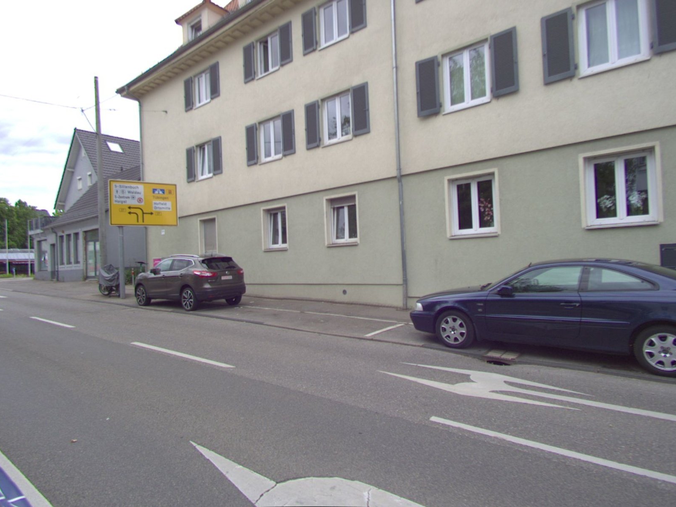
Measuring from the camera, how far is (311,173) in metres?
13.0

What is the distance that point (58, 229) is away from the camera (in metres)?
26.4

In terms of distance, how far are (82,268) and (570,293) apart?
2610 cm

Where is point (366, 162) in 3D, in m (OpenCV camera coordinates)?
(0.77, -2.48, 11.80)

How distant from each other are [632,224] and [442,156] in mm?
4103

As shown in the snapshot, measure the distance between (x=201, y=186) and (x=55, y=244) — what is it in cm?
1758

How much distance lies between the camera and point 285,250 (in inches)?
545

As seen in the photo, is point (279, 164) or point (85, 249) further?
point (85, 249)

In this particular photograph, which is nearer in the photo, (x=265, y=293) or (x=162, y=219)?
(x=265, y=293)

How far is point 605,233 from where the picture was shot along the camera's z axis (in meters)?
8.51

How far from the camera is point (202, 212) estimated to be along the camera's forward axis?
16687 mm

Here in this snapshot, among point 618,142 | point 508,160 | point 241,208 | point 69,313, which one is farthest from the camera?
point 241,208

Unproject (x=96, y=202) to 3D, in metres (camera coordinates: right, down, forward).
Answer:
(-15.31, -3.14, 25.98)

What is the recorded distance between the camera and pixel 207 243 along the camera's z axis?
16.8 metres

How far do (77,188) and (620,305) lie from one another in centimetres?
3996

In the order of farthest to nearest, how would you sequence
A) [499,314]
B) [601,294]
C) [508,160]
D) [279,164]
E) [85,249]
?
[85,249] > [279,164] > [508,160] > [499,314] > [601,294]

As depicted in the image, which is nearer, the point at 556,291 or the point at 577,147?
the point at 556,291

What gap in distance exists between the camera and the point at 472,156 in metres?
10.0

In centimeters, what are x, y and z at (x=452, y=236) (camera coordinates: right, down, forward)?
(275, -40, 1037)

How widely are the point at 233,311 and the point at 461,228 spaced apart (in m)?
6.25

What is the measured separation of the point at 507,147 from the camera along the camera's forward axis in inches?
374

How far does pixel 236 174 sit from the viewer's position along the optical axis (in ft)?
50.0

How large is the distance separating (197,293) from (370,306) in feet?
15.8
